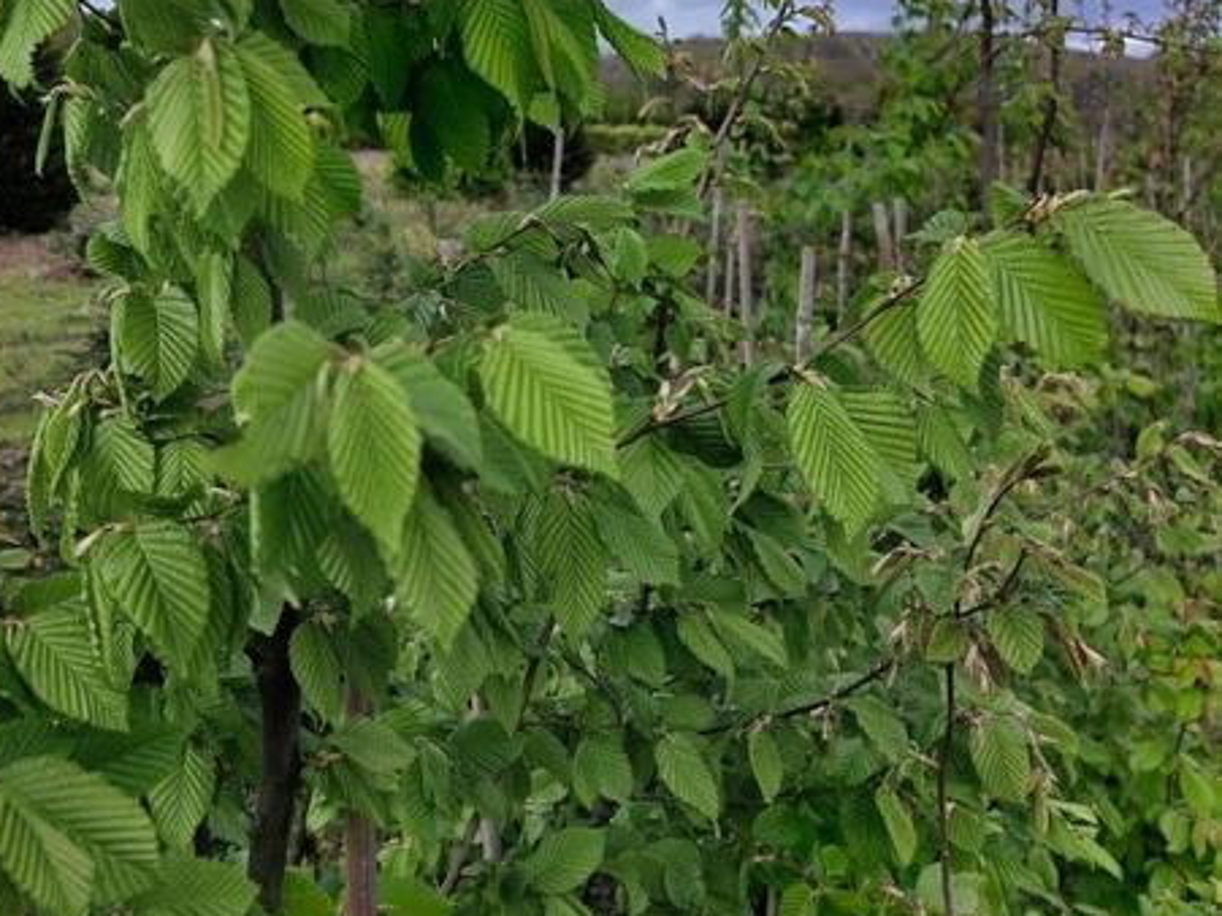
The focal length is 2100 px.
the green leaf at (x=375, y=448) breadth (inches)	1.4
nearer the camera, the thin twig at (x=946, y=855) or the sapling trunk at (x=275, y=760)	sapling trunk
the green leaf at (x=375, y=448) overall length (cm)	8.0
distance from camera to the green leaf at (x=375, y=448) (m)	0.837
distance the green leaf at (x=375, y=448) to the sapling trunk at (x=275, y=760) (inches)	12.0
